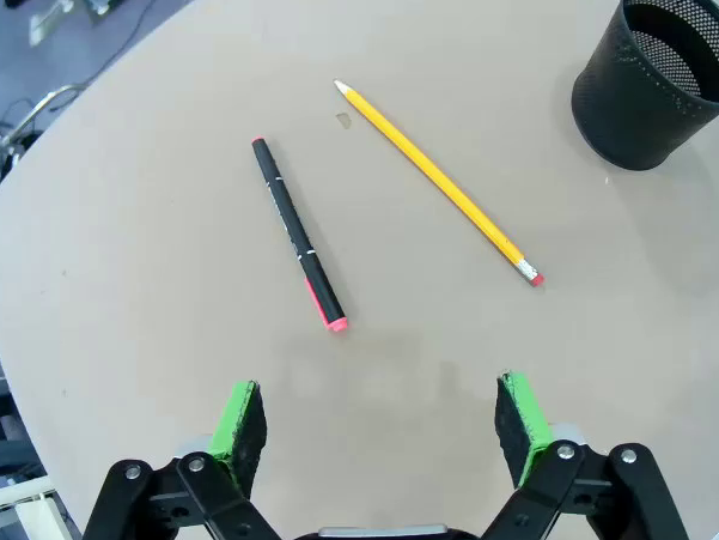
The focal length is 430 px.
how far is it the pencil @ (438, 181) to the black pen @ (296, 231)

~3.5 inches

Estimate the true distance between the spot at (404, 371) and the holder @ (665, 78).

Best guess: 8.2 inches.

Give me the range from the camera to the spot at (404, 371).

Maybe 9.6 inches.

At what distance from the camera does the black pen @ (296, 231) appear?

Around 10.1 inches.

